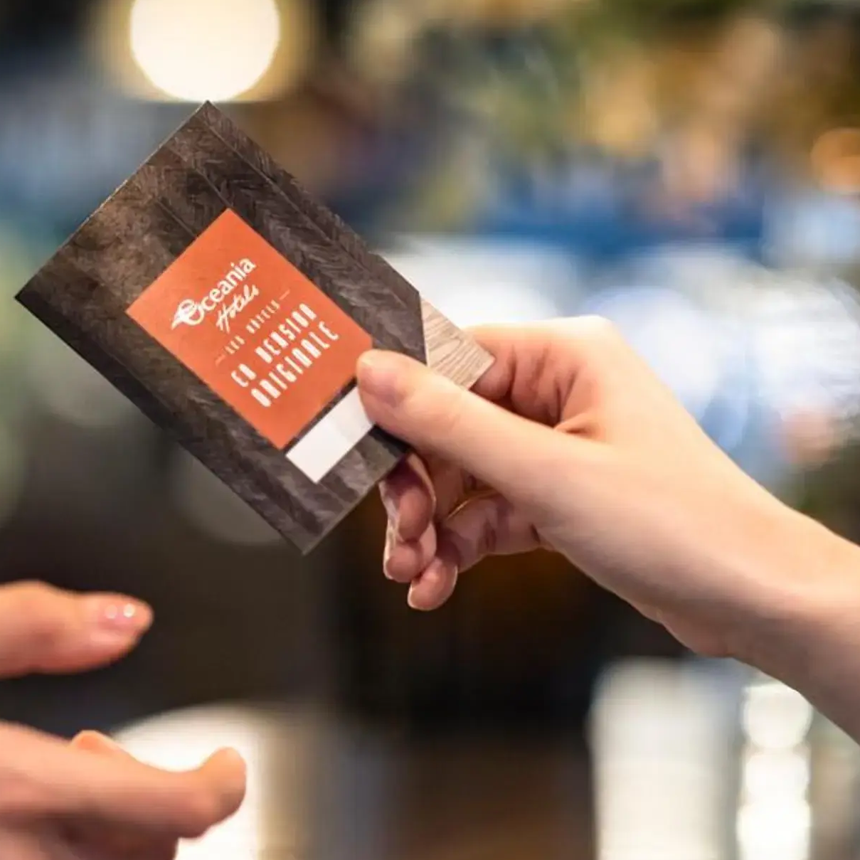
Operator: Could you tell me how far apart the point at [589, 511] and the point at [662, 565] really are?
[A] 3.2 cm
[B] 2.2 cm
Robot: [B] 2.2 cm
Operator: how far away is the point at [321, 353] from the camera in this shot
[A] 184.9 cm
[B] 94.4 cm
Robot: [B] 94.4 cm
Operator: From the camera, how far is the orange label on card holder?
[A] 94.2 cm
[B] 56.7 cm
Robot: [A] 94.2 cm
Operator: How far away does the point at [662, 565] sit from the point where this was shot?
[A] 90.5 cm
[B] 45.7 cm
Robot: [A] 90.5 cm
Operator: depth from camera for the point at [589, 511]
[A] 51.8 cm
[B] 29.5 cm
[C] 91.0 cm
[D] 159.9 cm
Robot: [C] 91.0 cm
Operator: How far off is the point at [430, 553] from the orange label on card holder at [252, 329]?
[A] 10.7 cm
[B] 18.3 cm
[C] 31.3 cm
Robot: [A] 10.7 cm
